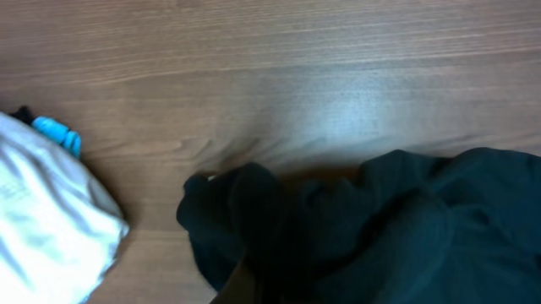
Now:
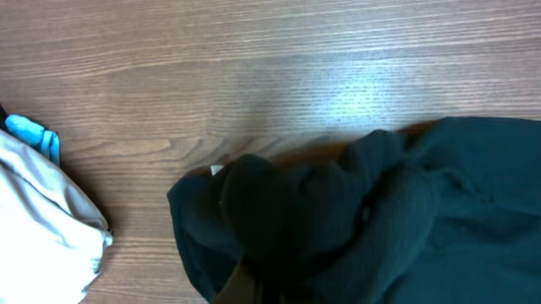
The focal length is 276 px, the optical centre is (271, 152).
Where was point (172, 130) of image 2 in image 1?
[184, 132]
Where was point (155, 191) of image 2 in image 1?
[167, 188]
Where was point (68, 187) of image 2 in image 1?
[90, 182]
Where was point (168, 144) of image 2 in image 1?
[180, 145]
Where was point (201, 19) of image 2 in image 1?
[213, 33]
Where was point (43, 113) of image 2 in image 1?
[68, 116]
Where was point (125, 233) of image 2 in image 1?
[138, 227]
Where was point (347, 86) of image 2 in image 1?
[342, 93]
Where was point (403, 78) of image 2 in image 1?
[392, 86]
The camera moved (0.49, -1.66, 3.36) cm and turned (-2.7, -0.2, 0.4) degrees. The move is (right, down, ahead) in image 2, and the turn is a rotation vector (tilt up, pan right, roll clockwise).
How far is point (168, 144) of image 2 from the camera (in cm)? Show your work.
In image 1: (180, 145)
Lens distortion: small
Corrected for the turn = (180, 145) rotated by (2.7, 0.2, -0.4) degrees = (181, 133)
Shift in x = 181 - 168 = 13 px
Pixels from centre = 181 - 271 = -90 px
Depth = (focal length × move right - pixels from centre × move ahead) / shift = (276 × 0.49 - (-90) × 3.36) / 13 = (135.24 - (-302.4)) / 13 = 437.64 / 13 = 33.7 cm
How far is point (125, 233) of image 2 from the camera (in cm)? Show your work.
In image 1: (138, 227)
Lens distortion: small
Corrected for the turn = (138, 227) rotated by (2.7, 0.2, -0.4) degrees = (141, 214)
Shift in y = 214 - 233 = -19 px
Pixels from centre = 214 - 152 = 62 px
Depth = (focal length × move down - pixels from centre × move ahead) / shift = (276 × (-1.66) - 62 × 3.36) / (-19) = (-458.16 - 208.32) / (-19) = -666.48 / (-19) = 35.1 cm
